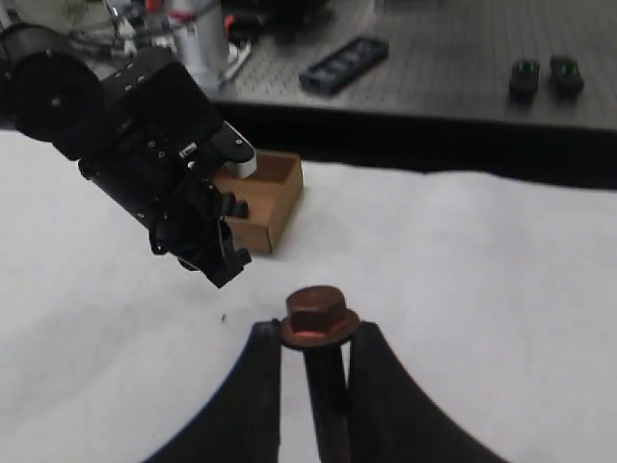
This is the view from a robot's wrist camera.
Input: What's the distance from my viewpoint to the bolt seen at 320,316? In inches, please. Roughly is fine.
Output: 4 inches
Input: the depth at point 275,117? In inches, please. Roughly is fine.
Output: 31 inches
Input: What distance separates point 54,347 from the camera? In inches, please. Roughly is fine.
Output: 20 inches
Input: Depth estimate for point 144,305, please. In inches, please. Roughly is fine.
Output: 21 inches
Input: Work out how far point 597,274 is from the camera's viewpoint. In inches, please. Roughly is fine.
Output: 21 inches
